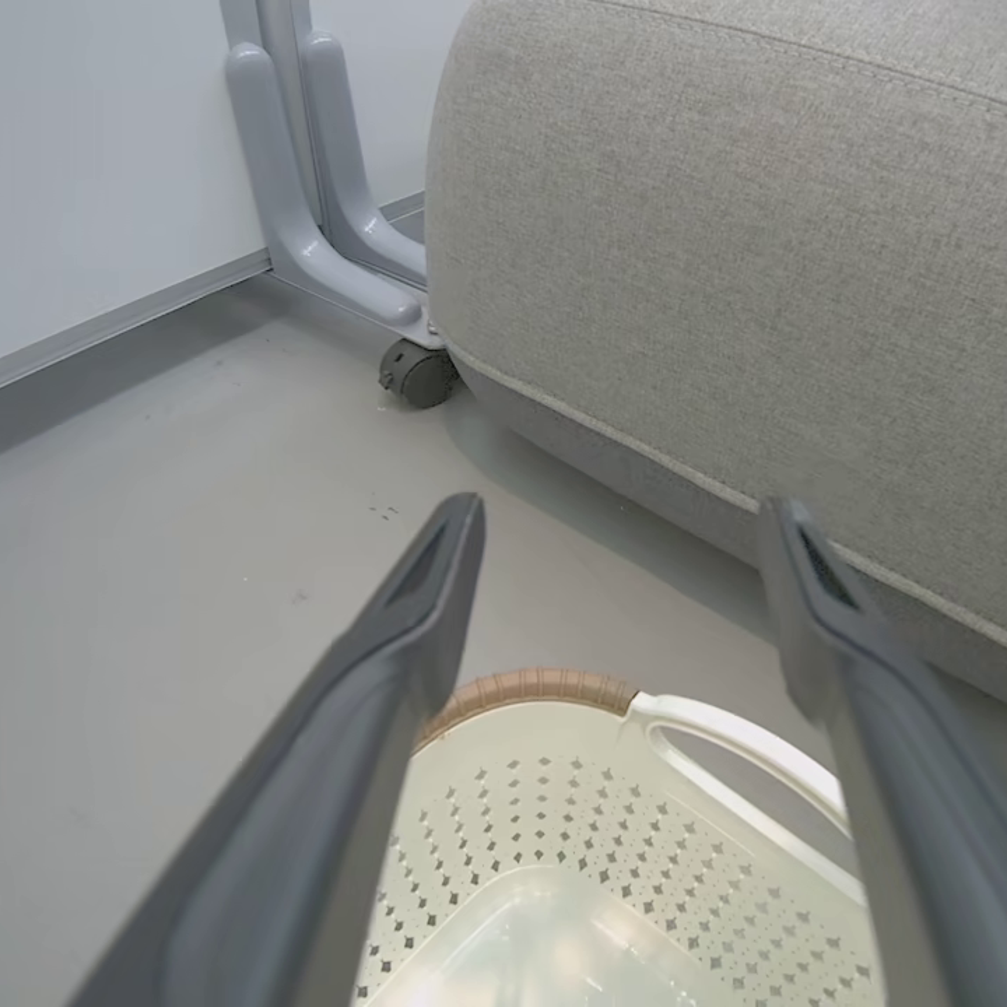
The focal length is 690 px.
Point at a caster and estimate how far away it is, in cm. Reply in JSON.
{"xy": [418, 371], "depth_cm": 54.3}
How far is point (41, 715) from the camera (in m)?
0.346
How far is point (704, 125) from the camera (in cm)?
29.3
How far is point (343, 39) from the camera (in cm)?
55.3
